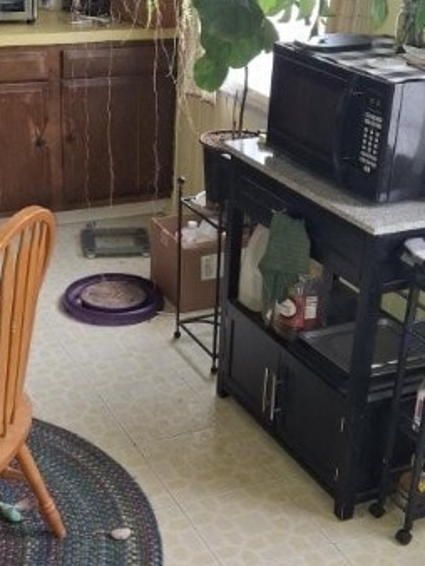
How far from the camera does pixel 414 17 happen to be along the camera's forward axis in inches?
90.9

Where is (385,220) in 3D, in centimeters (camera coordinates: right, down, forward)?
(39, -14, 213)

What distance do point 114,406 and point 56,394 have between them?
0.65ft

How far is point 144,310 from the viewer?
3431 mm

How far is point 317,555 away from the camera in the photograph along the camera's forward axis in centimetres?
228

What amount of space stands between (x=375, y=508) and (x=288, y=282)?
642 mm

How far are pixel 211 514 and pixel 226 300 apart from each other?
72 centimetres

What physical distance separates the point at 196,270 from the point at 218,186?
18.9 inches

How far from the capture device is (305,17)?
2.67 m

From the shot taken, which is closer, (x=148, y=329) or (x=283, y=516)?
(x=283, y=516)

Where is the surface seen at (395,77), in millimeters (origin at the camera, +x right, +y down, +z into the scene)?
(417, -466, 2161)

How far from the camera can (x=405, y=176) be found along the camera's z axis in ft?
7.30

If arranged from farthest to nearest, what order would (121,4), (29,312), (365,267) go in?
(121,4)
(365,267)
(29,312)

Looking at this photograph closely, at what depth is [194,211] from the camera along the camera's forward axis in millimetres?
3056

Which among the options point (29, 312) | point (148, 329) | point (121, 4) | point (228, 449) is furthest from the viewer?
point (121, 4)

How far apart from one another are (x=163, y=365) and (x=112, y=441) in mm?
490

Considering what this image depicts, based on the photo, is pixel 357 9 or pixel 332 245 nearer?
pixel 332 245

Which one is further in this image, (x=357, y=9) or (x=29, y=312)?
(x=357, y=9)

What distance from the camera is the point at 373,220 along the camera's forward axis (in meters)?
2.13

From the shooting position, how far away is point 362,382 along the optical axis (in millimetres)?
2284

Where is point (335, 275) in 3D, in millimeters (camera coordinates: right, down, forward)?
(347, -19, 2632)

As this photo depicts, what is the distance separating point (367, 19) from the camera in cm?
288

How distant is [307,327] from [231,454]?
17.2 inches
